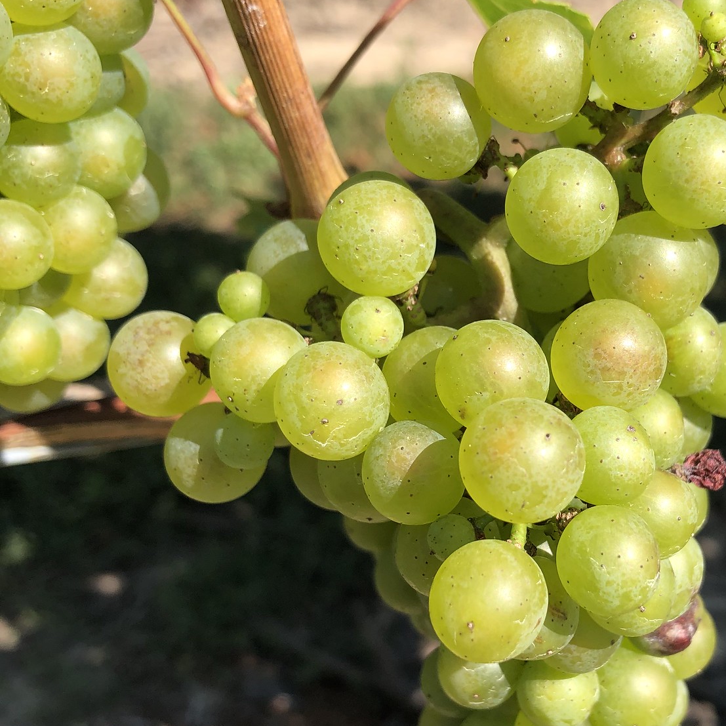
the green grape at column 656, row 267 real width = 0.016m
